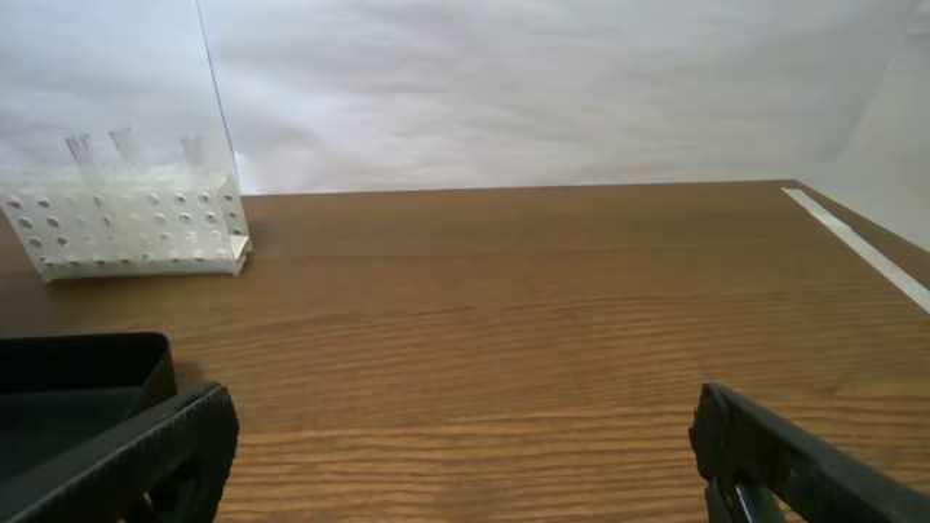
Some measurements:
> Left/right offset of the black tray located at column 73, row 369 with respect to the end effector?
27.2 cm to the left
> Left/right offset of the rack located at column 131, row 225 with respect to the end effector?
32.0 cm to the left
> Would a 50 cm advance of the TCP along its approach vector fall short of the rack located at column 131, row 225? True or false?
False
> How far is the black tray located at column 73, row 369 beyond where the jaws currently end, along the gripper axis?
13.9 cm
